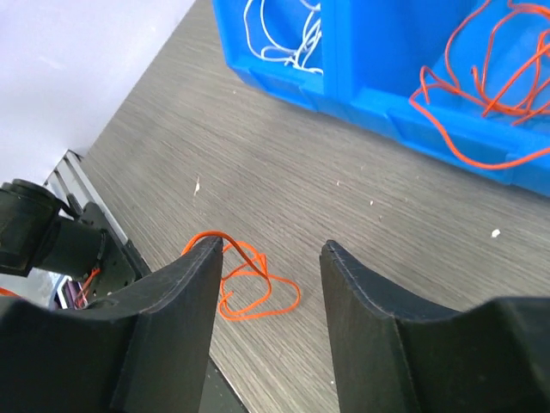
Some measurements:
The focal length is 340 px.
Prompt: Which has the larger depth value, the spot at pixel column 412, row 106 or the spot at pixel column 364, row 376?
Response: the spot at pixel column 412, row 106

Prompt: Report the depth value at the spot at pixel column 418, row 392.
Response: roughly 56 mm

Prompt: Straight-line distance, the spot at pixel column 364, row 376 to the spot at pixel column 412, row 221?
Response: roughly 166 mm

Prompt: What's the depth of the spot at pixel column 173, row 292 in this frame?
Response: roughly 85 mm

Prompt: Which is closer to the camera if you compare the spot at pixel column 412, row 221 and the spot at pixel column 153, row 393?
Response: the spot at pixel column 153, row 393

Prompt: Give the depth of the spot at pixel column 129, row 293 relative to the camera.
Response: roughly 84 mm

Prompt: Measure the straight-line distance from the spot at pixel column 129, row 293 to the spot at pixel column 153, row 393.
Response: roughly 24 mm

